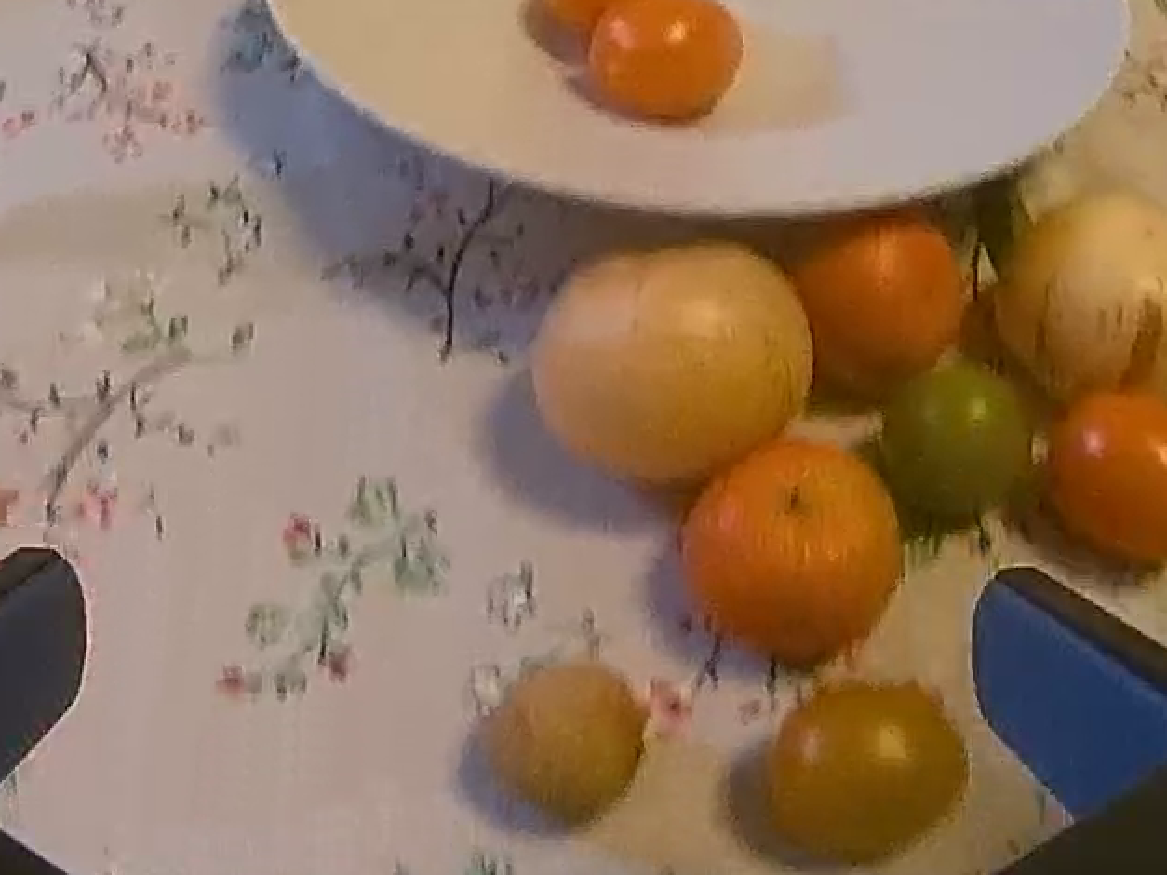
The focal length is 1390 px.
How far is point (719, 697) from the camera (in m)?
0.227
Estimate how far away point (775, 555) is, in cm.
22.0
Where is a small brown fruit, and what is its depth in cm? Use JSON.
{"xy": [561, 738], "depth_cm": 20.1}
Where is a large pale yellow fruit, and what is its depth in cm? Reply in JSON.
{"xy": [672, 360], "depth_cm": 23.5}
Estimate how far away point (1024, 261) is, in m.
0.271
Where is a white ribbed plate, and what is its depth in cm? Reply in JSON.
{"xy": [914, 19], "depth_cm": 34.5}
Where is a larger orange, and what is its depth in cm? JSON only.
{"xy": [793, 546], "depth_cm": 22.0}
